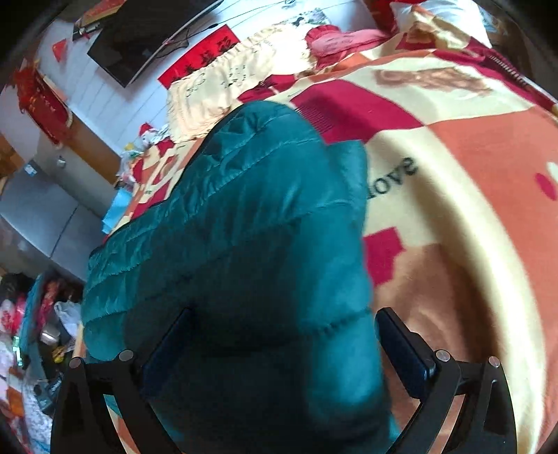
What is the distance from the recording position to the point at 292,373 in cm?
6.9

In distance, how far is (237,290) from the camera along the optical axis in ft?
0.287

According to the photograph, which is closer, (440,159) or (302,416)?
(302,416)

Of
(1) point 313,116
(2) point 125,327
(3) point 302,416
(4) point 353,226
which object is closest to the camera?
(3) point 302,416

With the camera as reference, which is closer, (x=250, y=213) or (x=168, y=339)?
(x=168, y=339)

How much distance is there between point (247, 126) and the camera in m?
0.144

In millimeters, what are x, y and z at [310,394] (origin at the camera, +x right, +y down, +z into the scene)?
(11, 52, 64)

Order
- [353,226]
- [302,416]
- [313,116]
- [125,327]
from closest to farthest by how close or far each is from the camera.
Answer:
[302,416]
[353,226]
[125,327]
[313,116]

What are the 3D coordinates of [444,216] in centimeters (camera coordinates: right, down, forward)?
(11.4, -2.2, 11.6)

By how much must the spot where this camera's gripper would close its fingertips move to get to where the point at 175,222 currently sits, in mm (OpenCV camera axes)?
(-78, -55, 13)

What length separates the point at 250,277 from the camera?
0.283 feet

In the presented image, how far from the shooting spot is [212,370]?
0.084m

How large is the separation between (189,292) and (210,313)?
0.020 metres

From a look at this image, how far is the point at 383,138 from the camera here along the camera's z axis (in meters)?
0.175

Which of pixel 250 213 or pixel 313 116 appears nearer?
pixel 250 213

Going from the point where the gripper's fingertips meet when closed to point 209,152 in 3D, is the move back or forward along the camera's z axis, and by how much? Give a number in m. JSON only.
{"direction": "forward", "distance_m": 0.031}

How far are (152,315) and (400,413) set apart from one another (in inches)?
6.16

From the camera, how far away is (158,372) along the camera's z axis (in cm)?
6.3

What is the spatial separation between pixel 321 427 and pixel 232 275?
73 millimetres

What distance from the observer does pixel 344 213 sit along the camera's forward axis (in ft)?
0.292

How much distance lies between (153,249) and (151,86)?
1.300 metres

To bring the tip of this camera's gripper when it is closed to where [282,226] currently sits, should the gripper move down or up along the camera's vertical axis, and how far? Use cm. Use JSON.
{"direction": "up", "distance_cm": 4.5}

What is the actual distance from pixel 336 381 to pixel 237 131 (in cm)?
17.0

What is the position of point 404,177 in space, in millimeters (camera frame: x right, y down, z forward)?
(103, -59, 152)

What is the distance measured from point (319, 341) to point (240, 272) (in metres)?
0.043

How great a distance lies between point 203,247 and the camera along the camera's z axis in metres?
0.108

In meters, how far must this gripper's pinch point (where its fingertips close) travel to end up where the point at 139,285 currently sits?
0.106
